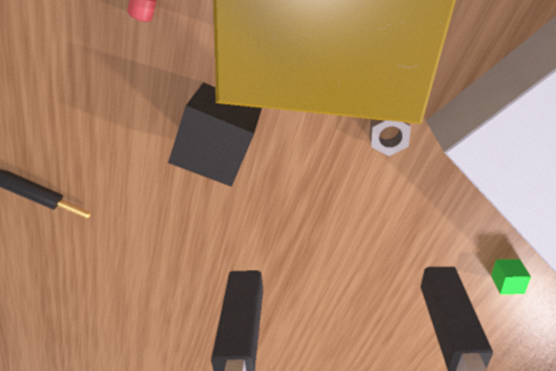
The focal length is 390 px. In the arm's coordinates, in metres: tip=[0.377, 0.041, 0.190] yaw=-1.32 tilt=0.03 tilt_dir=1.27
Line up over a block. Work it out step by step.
Block: at (333, 19)
Going straight down, the gripper lands at: (329, 116)
Error right in the image ≈ -0.004 m
Error up in the image ≈ 0.062 m
Image right, in the arm's axes = (cos(yaw), sin(yaw)) = (cos(-1.32), sin(-1.32)) = (0.248, -0.969)
Image up, in the arm's axes = (-sin(yaw), cos(yaw)) = (0.969, 0.248)
Move = error right × image right + error up × image up = -0.004 × (0.248, -0.969) + 0.062 × (0.969, 0.248) = (0.059, 0.019) m
Goal = tip + move = (0.377, 0.041) + (0.059, 0.019) = (0.436, 0.060) m
Length of the move = √(0.059² + 0.019²) = 0.062 m
Lined up before moving (within 0.02 m)? 0.062 ≥ 0.02, so no
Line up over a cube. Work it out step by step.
Cube: at (213, 137)
Going straight down, the gripper lands at: (329, 116)
Error right in the image ≈ -0.054 m
Error up in the image ≈ 0.002 m
Image right, in the arm's axes = (cos(yaw), sin(yaw)) = (cos(-1.32), sin(-1.32)) = (0.248, -0.969)
Image up, in the arm's axes = (-sin(yaw), cos(yaw)) = (0.969, 0.248)
Move = error right × image right + error up × image up = -0.054 × (0.248, -0.969) + 0.002 × (0.969, 0.248) = (-0.011, 0.053) m
Goal = tip + move = (0.377, 0.041) + (-0.011, 0.053) = (0.366, 0.094) m
Length of the move = √((-0.011)² + 0.053²) = 0.054 m
Lined up before moving (within 0.02 m)? 0.054 ≥ 0.02, so no
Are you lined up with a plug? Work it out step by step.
Plug: at (32, 190)
Going straight down, the gripper lands at: (329, 116)
Error right in the image ≈ -0.167 m
Error up in the image ≈ -0.043 m
Image right, in the arm's axes = (cos(yaw), sin(yaw)) = (cos(-1.32), sin(-1.32)) = (0.248, -0.969)
Image up, in the arm's axes = (-sin(yaw), cos(yaw)) = (0.969, 0.248)
Move = error right × image right + error up × image up = -0.167 × (0.248, -0.969) + (-0.043) × (0.969, 0.248) = (-0.083, 0.151) m
Goal = tip + move = (0.377, 0.041) + (-0.083, 0.151) = (0.294, 0.192) m
Length of the move = √((-0.083)² + 0.151²) = 0.172 m
Lined up (within 0.02 m)? 0.172 ≥ 0.02, so no
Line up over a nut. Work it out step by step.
Nut: at (391, 142)
Going straight down, the gripper lands at: (329, 116)
Error right in the image ≈ 0.033 m
Error up in the image ≈ -0.013 m
Image right, in the arm's axes = (cos(yaw), sin(yaw)) = (cos(-1.32), sin(-1.32)) = (0.248, -0.969)
Image up, in the arm's axes = (-sin(yaw), cos(yaw)) = (0.969, 0.248)
Move = error right × image right + error up × image up = 0.033 × (0.248, -0.969) + (-0.013) × (0.969, 0.248) = (-0.004, -0.035) m
Goal = tip + move = (0.377, 0.041) + (-0.004, -0.035) = (0.373, 0.006) m
Length of the move = √((-0.004)² + (-0.035)²) = 0.035 m
Lined up before moving (within 0.02 m)? 0.035 ≥ 0.02, so no
